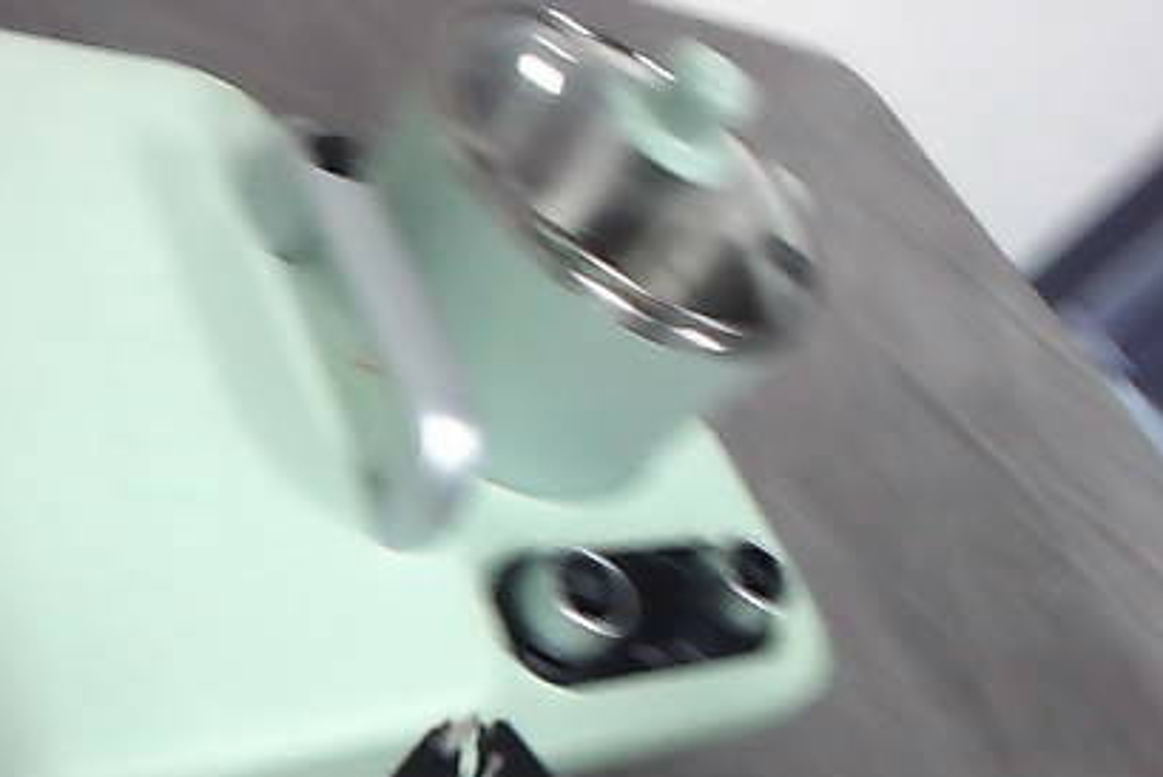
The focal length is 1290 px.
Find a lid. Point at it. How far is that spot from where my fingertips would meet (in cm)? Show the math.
Where the fingertips would meet: pixel (478, 767), depth: about 12.3 cm
Lid: pixel (607, 155), depth: about 42.7 cm
Ahead = object depth - fingertip depth = 42.7 - 12.3 = 30.4 cm
Right of the fingertips: about 4.5 cm
Down from the fingertips: about -12.9 cm
Straight-line distance = sqrt(ahead^2 + right^2 + down^2) = sqrt(30.4^2 + 4.5^2 + (-12.9)^2) = 33.3 cm
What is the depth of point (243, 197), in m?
0.400
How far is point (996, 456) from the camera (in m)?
0.784
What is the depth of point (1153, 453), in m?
0.913
